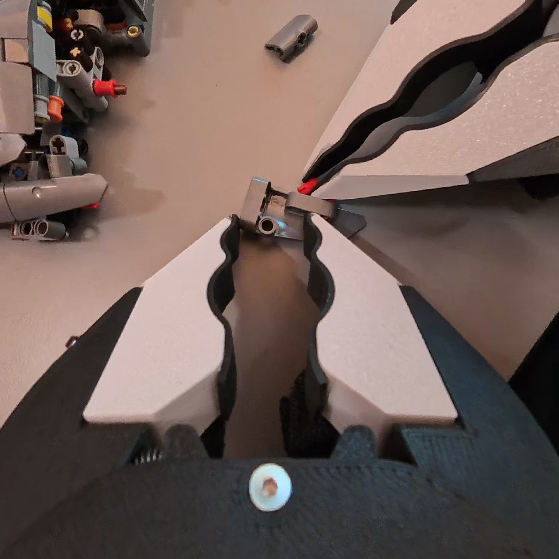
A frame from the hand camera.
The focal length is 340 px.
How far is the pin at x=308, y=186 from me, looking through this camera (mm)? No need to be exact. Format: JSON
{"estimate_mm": 151}

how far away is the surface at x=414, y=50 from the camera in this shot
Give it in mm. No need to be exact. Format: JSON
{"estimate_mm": 107}

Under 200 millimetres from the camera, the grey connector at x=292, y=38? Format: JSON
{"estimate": true}

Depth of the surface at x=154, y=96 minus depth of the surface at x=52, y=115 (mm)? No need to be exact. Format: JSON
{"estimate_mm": 29}

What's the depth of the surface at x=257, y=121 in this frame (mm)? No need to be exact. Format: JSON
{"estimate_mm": 159}

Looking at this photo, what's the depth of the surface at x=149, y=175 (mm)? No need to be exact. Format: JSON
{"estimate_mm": 154}

